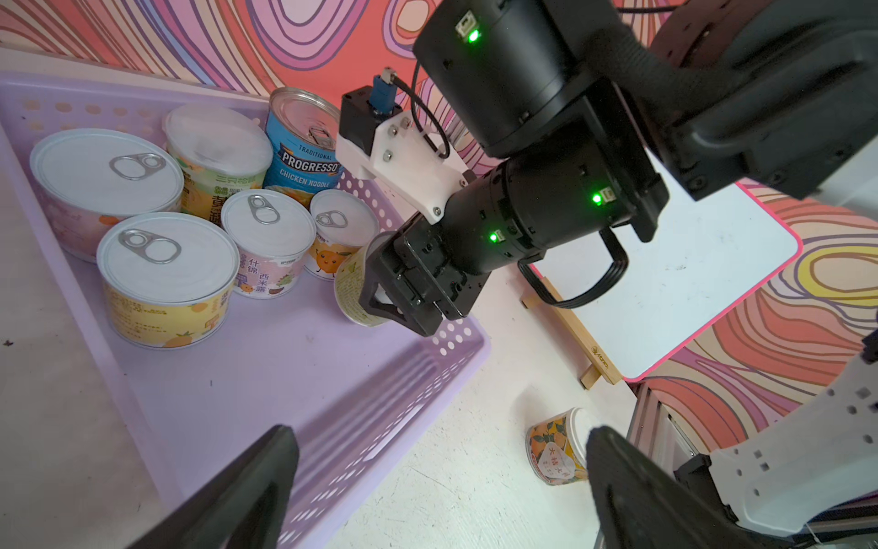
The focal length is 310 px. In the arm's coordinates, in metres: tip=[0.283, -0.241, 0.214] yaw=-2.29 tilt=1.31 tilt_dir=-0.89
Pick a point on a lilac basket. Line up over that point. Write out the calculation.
Lilac basket: pixel (361, 385)
Spot straight below the gripper: (321, 510)
Offset right in the picture ~ 0.035 m
Offset up in the picture ~ 0.106 m
Picture right, in the arm's axes = (cos(yaw), sin(yaw)) = (cos(-2.29), sin(-2.29)) = (-0.659, -0.752)
Picture up, in the arm's axes = (-sin(yaw), cos(yaw)) = (0.752, -0.659)
Move = offset right * picture right + offset up * picture up = 0.035 * (-0.659, -0.752) + 0.106 * (0.752, -0.659) = (0.057, -0.096) m
New position = tip + move = (0.283, -0.241) + (0.057, -0.096) = (0.340, -0.337) m
Distance to move = sqrt(0.057**2 + (-0.096)**2) = 0.112 m
Already lined up (within 0.02 m)? 0.112 >= 0.02, so no
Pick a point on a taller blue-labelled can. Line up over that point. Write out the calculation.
Taller blue-labelled can: pixel (303, 172)
Spot straight below the gripper: (321, 510)
Offset right in the picture ~ -0.089 m
Offset up in the picture ~ 0.245 m
Picture right, in the arm's axes = (cos(yaw), sin(yaw)) = (cos(-2.29), sin(-2.29)) = (-0.659, -0.752)
Picture up, in the arm's axes = (-sin(yaw), cos(yaw)) = (0.752, -0.659)
Move = offset right * picture right + offset up * picture up = -0.089 * (-0.659, -0.752) + 0.245 * (0.752, -0.659) = (0.243, -0.095) m
New position = tip + move = (0.283, -0.241) + (0.243, -0.095) = (0.526, -0.336) m
Distance to move = sqrt(0.243**2 + (-0.095)**2) = 0.261 m
Already lined up (within 0.02 m)? 0.261 >= 0.02, so no
